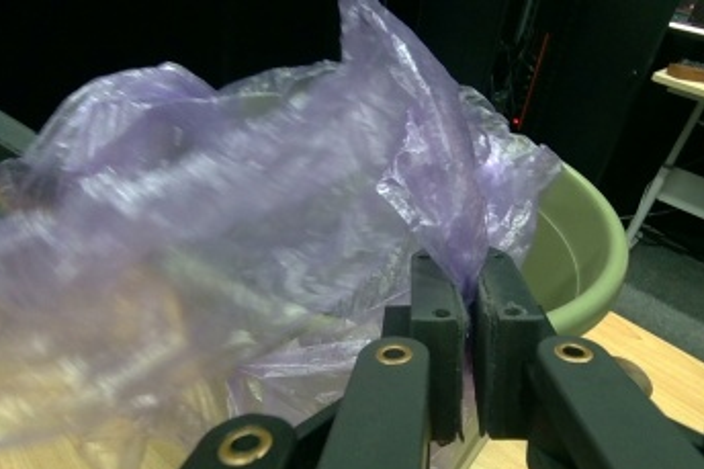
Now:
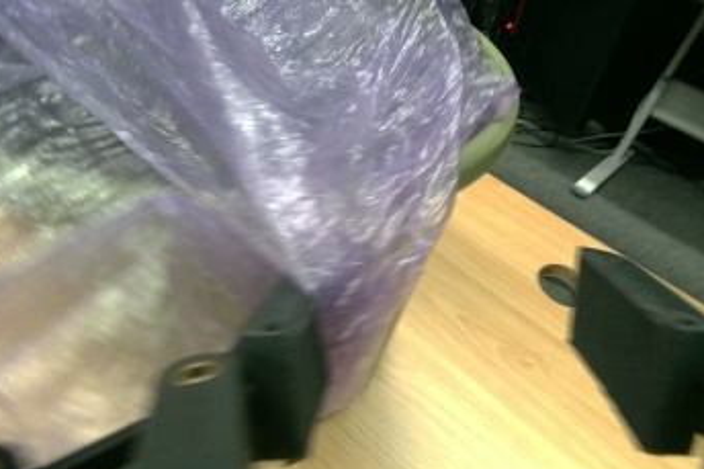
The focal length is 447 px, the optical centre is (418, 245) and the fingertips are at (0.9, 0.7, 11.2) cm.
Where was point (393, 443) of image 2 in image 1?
out of view
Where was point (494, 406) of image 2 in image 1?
out of view
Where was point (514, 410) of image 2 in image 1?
out of view
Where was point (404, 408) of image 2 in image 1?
out of view
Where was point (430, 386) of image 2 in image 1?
out of view
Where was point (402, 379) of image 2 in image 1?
out of view
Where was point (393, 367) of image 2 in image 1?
[478, 466]
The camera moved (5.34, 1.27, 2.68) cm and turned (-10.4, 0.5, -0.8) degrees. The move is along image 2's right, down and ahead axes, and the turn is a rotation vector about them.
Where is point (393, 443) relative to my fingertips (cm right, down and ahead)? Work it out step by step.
Match in image 1: out of view, so can't triangulate
Depth by eye ≈ 26.7 cm
Right of the camera = (x − centre x) × depth ÷ focal length = (393 − 418) × 26.7 ÷ 447 = -1.5 cm
Down from the camera = (y − centre y) × depth ÷ focal length = (443 − 245) × 26.7 ÷ 447 = 11.8 cm
From the fingertips = (right, down, depth) − fingertips = (-1.5, 11.8, 26.7) − (0.9, 0.7, 11.2) = (-2.4, 11.1, 15.5) cm
Is that point where the fingertips would close? no
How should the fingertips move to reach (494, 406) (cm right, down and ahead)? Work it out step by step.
Match in image 1: out of view, so can't triangulate
Depth by eye ≈ 29.7 cm
Right of the camera = (x − centre x) × depth ÷ focal length = (494 − 418) × 29.7 ÷ 447 = 5.0 cm
Down from the camera = (y − centre y) × depth ÷ focal length = (406 − 245) × 29.7 ÷ 447 = 10.7 cm
From the fingertips = (right, down, depth) − fingertips = (5.0, 10.7, 29.7) − (0.9, 0.7, 11.2) = (4.1, 10.0, 18.5) cm
Is that point where the fingertips would close? no
